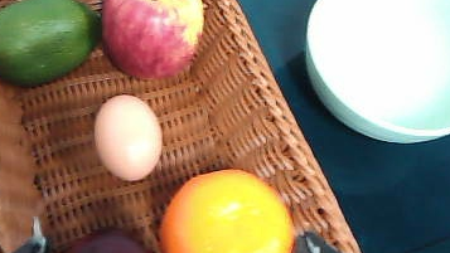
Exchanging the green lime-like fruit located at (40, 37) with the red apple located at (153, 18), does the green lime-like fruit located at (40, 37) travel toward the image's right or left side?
right
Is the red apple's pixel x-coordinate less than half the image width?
yes
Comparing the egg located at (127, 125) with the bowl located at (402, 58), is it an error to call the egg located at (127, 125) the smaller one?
no
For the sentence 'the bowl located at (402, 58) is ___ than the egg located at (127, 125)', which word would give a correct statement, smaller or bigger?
bigger
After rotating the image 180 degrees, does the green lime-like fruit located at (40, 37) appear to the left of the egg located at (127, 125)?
no
